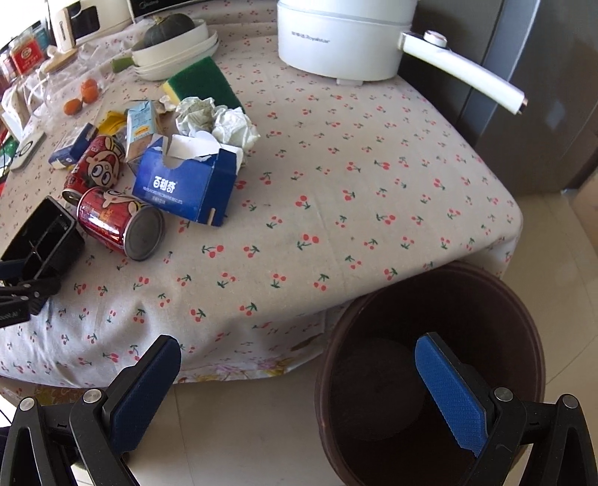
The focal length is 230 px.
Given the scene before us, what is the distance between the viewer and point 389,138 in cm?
28.3

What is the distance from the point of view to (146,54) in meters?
0.31

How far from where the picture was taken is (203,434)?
38.8 centimetres

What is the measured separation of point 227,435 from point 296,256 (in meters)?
0.41

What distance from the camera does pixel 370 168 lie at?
255mm

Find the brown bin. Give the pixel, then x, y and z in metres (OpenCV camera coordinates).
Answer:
[373, 380], at (0.133, 0.229, 0.415)

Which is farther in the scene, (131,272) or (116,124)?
(116,124)

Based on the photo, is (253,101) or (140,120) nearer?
(140,120)

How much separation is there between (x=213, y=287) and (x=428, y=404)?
43.4 centimetres

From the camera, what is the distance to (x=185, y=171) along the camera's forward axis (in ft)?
0.66

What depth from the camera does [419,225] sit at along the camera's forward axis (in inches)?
8.83

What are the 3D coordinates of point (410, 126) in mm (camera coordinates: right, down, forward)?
(147, -163, 300)

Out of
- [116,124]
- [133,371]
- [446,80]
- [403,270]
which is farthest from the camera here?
[446,80]

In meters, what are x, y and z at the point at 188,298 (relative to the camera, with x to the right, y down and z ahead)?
(-0.086, 0.037, 0.192)

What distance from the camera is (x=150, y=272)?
0.20 m

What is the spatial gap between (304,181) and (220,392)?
408mm

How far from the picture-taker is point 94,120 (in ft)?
1.11

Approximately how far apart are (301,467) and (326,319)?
364 mm
